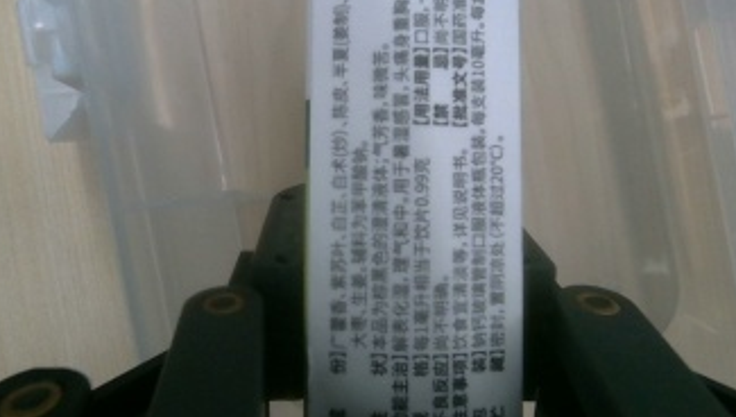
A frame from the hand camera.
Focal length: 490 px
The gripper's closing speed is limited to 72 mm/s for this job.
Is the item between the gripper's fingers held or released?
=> Held
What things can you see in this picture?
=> There is a white package with Chinese text, a dark gripper, clear plastic containers and a light wood-look surface.
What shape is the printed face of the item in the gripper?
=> It is a long, narrow rectangle.
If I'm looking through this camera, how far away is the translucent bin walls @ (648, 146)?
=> 8.6in
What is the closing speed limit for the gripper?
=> 72 mm/s
